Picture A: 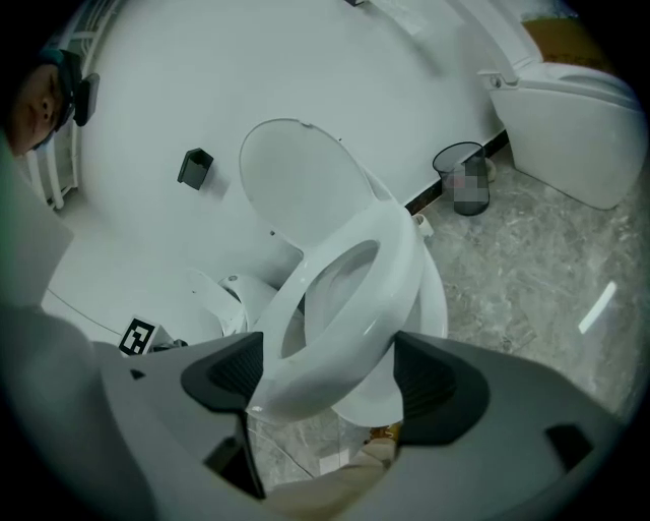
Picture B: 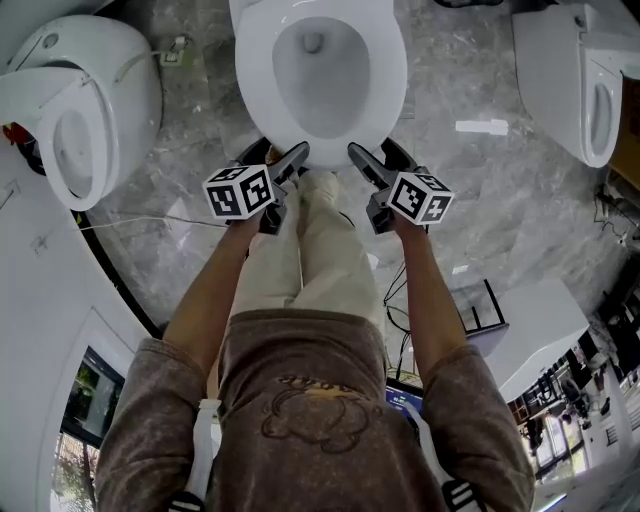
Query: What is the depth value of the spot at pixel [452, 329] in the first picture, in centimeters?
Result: 41.6
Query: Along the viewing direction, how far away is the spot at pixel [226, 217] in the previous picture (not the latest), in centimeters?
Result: 79.8
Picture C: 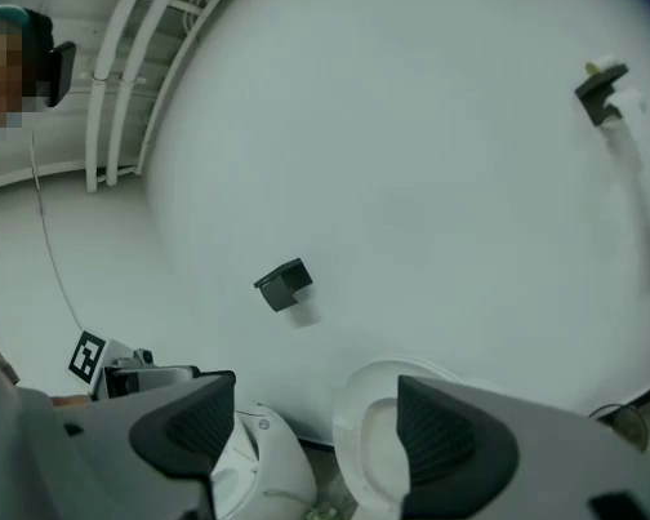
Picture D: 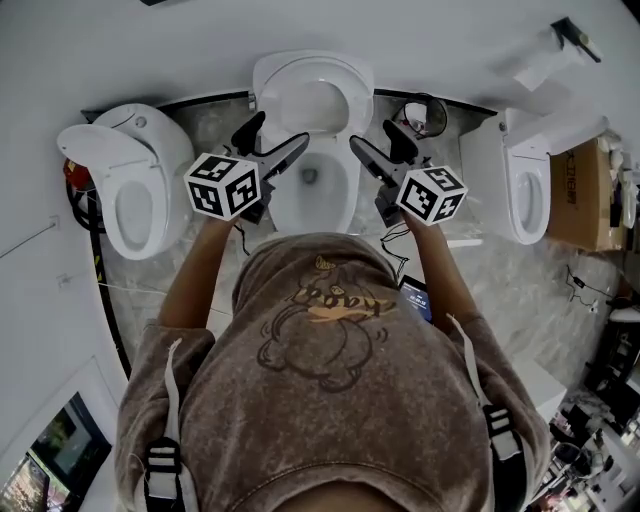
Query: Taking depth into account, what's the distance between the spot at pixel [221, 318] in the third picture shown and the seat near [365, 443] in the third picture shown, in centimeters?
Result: 101.4
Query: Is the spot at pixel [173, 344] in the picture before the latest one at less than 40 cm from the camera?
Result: no
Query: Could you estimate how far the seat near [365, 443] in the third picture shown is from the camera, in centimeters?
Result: 32.0
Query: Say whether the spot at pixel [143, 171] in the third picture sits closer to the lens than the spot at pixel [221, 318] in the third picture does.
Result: no
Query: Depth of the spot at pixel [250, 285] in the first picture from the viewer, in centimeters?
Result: 78.8
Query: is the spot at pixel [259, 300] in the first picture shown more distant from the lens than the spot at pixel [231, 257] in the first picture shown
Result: no
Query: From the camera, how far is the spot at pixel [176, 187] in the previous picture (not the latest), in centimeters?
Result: 100.3
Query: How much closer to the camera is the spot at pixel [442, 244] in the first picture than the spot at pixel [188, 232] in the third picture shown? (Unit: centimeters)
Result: 41.9
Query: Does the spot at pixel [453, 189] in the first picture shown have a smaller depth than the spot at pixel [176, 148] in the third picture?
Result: yes
